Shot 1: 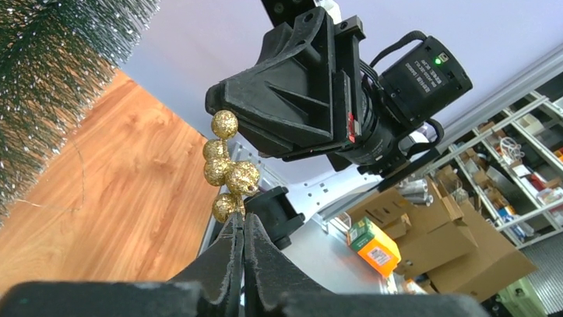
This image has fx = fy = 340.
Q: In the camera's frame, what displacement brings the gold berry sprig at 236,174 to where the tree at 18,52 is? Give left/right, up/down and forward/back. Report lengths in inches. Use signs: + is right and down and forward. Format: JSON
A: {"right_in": -5, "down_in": -3, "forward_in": 2}
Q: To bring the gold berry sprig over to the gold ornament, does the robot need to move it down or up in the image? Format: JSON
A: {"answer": "up"}
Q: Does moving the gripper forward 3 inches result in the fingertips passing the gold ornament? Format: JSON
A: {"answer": true}
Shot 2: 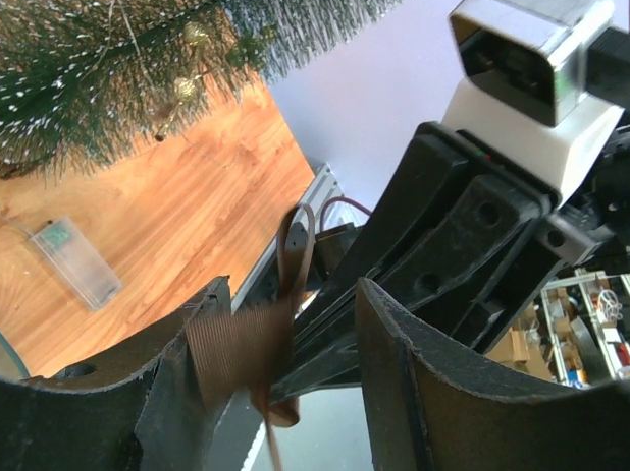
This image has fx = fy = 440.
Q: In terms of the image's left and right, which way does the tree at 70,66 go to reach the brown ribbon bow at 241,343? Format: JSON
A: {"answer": "right"}
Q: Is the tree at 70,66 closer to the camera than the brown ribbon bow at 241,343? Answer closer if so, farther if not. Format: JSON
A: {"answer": "farther"}
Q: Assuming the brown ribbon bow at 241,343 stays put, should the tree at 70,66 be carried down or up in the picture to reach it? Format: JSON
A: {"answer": "down"}
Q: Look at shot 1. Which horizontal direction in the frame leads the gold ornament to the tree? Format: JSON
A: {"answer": "left"}
